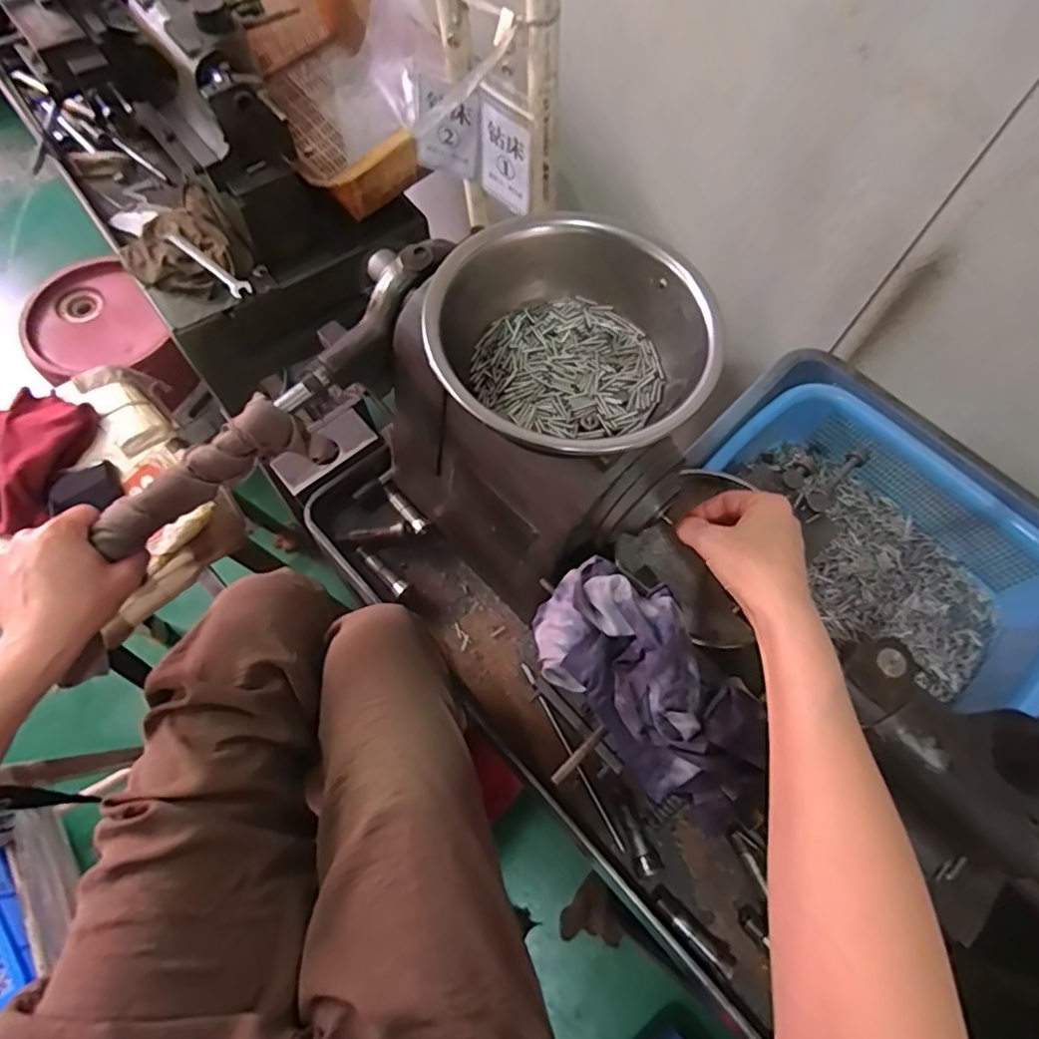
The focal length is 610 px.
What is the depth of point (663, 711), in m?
0.370
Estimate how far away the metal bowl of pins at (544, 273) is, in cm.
39.8
